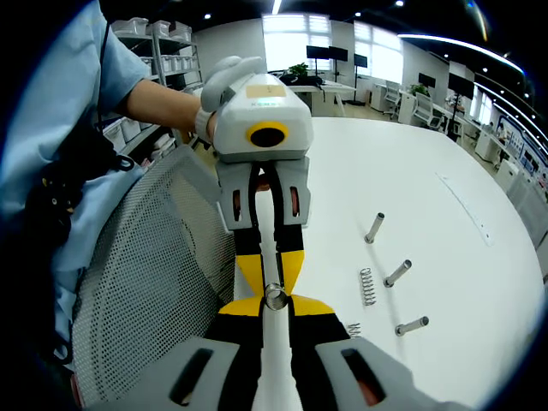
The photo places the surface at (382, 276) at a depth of 0.223m.
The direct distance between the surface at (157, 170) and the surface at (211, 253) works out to 0.155m.
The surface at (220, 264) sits 0.279m from the camera.
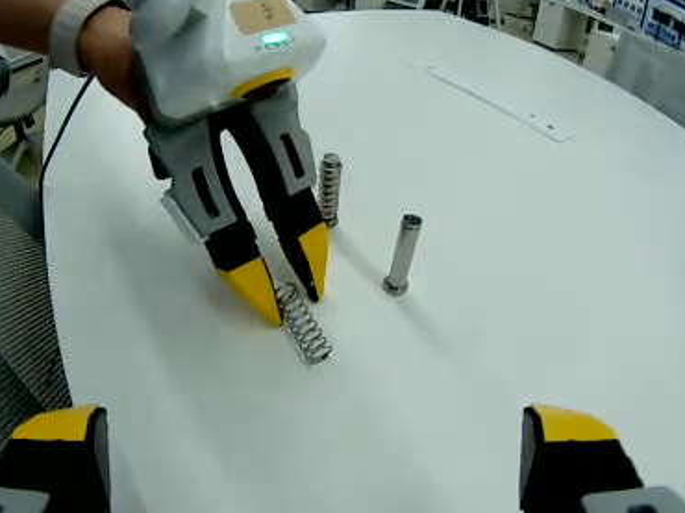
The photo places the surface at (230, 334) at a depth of 0.227m.
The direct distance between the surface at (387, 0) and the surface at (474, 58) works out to 3.103m.
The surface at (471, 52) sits 0.731m from the camera.
